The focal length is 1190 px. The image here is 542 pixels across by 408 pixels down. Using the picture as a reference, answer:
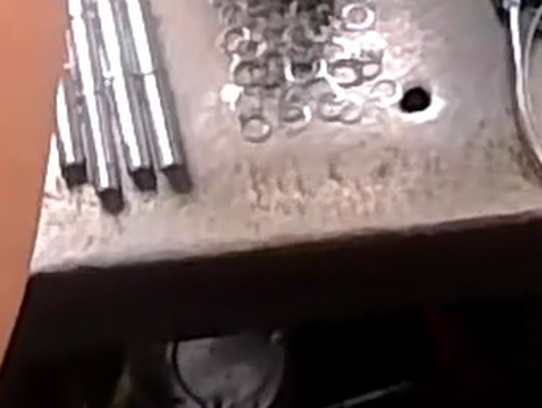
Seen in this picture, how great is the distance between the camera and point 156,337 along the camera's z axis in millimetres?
897

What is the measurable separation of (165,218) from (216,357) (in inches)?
15.49

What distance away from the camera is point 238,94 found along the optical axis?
0.543m

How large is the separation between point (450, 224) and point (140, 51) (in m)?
0.159

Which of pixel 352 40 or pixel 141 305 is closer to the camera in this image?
pixel 352 40

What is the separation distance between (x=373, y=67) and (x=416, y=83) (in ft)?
0.069

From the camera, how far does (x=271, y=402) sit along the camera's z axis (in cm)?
87.2

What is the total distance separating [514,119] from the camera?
1.789ft

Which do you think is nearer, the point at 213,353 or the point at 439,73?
the point at 439,73

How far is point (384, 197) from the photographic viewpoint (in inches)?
20.84

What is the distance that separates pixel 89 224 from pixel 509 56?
209 mm

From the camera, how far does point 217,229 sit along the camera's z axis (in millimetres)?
521

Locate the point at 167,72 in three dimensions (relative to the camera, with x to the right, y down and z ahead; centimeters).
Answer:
(-4.8, -6.0, 54.3)

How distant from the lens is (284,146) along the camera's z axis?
0.536 metres

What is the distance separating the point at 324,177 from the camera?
1.741ft

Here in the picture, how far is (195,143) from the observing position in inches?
20.96

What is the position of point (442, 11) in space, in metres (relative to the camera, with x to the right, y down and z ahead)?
(0.081, -0.091, 0.568)

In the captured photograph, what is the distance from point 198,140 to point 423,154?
0.101 m

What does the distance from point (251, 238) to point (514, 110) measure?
135 mm

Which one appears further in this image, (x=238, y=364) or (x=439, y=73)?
(x=238, y=364)

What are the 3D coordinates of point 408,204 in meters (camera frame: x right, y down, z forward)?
(0.060, 0.000, 0.529)
